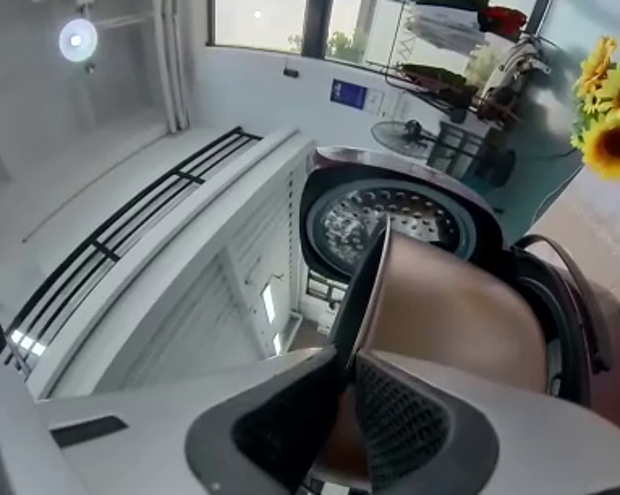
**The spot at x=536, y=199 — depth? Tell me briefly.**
The spot at x=536, y=199 has a depth from the camera of 1.32 m.

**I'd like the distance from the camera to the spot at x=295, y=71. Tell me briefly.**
Measured from the camera, the spot at x=295, y=71 is 2.78 m away.

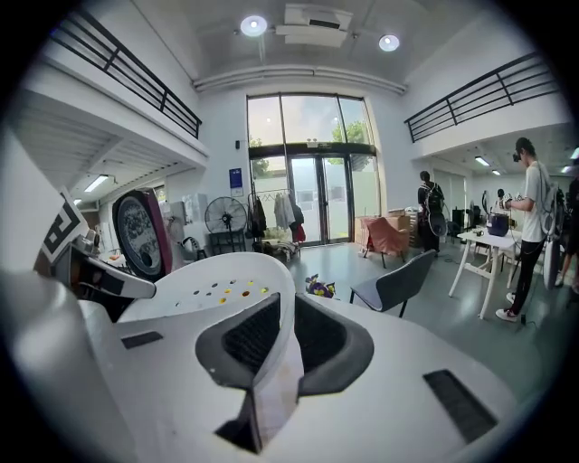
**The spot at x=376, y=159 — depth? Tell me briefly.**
The spot at x=376, y=159 has a depth from the camera of 3.28 m.

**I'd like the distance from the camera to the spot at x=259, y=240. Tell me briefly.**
Measured from the camera, the spot at x=259, y=240 is 3.06 m away.

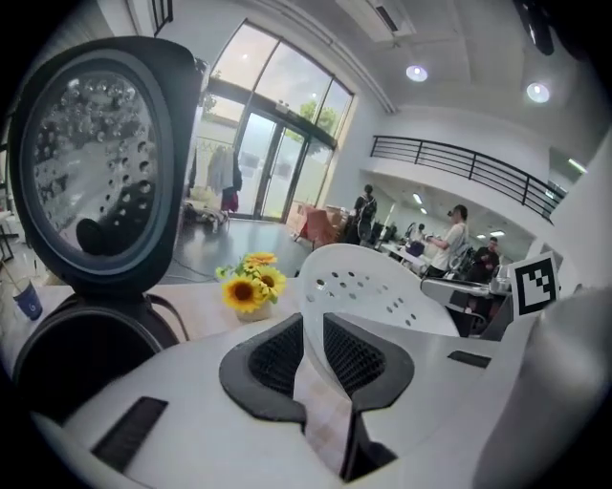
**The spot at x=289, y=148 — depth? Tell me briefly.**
The spot at x=289, y=148 has a depth from the camera of 3.05 m.

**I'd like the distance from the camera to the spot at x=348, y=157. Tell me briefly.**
Measured from the camera, the spot at x=348, y=157 is 3.89 m away.

